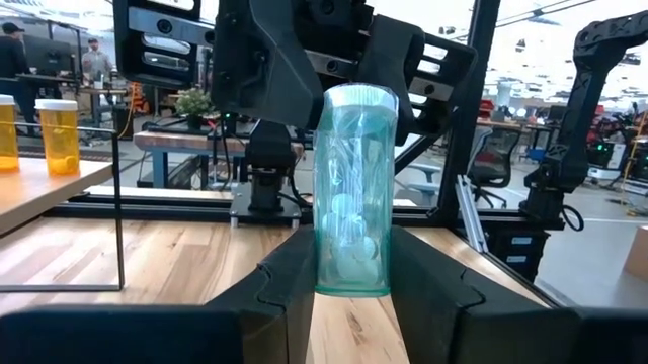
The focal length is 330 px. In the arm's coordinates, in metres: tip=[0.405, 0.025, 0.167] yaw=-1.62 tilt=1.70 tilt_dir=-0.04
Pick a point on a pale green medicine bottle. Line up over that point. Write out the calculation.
Pale green medicine bottle: at (353, 192)
Spot straight below the gripper: (356, 241)
Error right in the image ≈ -0.003 m
Error up in the image ≈ -0.005 m (measured in the arm's xy plane; from this camera angle, the point appears above the landing spot)
Image right, in the arm's axes = (cos(yaw), sin(yaw)) = (cos(-1.62), sin(-1.62)) = (-0.049, -0.999)
Image up, in the arm's axes = (-sin(yaw), cos(yaw)) = (0.999, -0.049)
Move = error right × image right + error up × image up = -0.003 × (-0.049, -0.999) + (-0.005) × (0.999, -0.049) = (-0.005, 0.003) m
Target = tip + move = (0.405, 0.025) + (-0.005, 0.003) = (0.400, 0.028) m
Distance to move = √((-0.005)² + 0.003²) = 0.006 m
Lined up before moving (within 0.02 m)? 0.006 < 0.02, so yes
